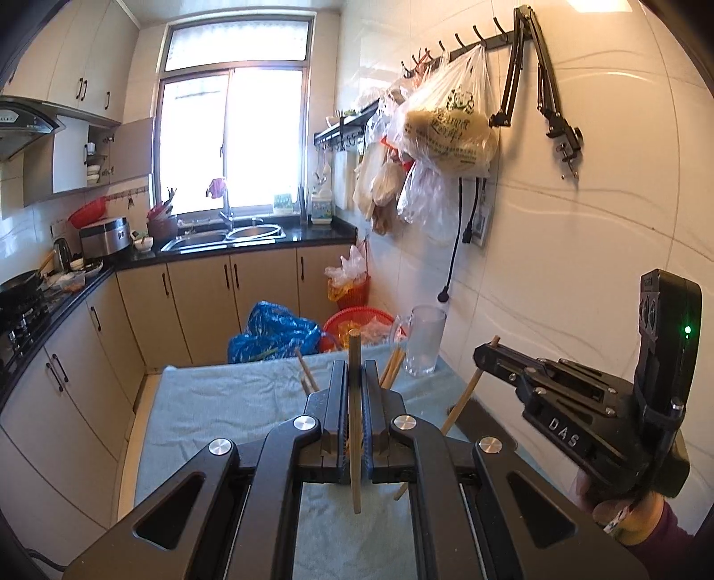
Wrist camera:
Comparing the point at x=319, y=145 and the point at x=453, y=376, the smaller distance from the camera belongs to the point at x=453, y=376.
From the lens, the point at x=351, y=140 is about 1373 mm away.
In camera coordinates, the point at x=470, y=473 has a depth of 62 mm.
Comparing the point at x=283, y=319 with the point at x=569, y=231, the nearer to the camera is the point at x=569, y=231.
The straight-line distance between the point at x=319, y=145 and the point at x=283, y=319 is 1339 mm.
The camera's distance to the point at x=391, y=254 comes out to 1174 mm.
